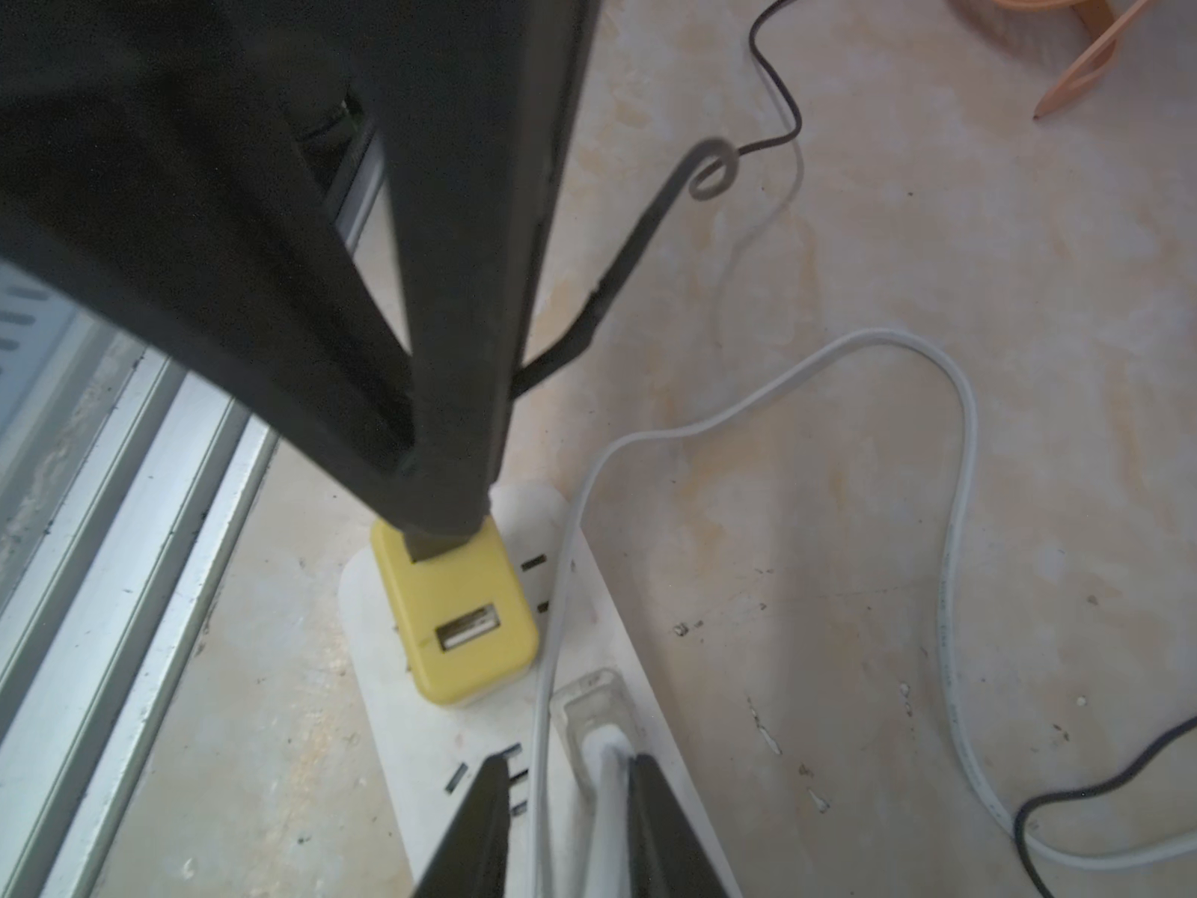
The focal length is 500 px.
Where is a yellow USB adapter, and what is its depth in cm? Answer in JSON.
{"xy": [455, 623], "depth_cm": 10.4}
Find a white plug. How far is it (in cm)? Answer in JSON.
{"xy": [594, 700], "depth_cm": 15.4}
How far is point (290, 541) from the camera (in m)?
0.175
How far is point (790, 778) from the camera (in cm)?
16.0
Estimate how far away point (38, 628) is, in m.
0.161
